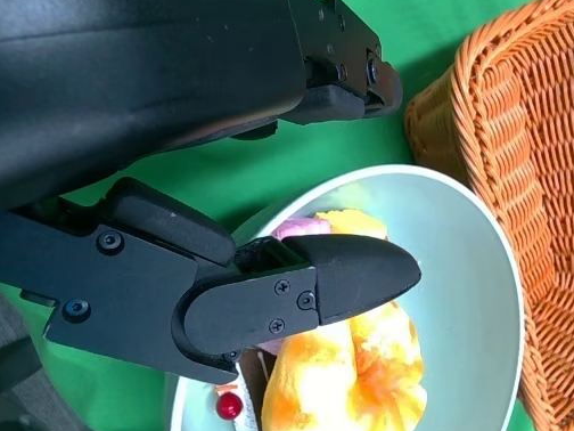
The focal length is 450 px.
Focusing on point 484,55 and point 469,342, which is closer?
point 484,55

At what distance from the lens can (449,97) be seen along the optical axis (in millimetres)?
239

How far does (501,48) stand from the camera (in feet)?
0.751

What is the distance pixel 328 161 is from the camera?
0.287 m

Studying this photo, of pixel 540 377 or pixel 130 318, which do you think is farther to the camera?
pixel 540 377

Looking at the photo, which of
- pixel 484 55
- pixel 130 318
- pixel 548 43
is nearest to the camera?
pixel 130 318

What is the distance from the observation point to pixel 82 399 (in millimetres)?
231

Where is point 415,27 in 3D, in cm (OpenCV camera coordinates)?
(9.0, -13.2, 31.0)

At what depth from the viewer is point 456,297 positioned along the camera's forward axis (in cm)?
27.5

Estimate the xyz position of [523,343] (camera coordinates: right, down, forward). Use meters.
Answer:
(0.138, 0.075, 0.248)

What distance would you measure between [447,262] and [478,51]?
0.121 m

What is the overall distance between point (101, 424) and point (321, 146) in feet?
0.655

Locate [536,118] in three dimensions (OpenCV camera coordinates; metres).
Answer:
(0.210, -0.082, 0.361)

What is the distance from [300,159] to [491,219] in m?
0.117

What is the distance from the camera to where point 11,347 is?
80.0 cm

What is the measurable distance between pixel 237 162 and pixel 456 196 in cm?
12.2

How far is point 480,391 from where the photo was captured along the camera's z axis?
262 millimetres

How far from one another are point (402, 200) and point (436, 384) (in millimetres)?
129

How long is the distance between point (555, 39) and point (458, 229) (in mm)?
190

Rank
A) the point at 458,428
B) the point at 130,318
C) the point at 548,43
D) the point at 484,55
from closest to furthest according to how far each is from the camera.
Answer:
1. the point at 130,318
2. the point at 484,55
3. the point at 458,428
4. the point at 548,43

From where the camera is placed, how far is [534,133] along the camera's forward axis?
0.366 m

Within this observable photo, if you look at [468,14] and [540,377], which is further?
[468,14]

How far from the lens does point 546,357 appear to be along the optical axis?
0.351 metres
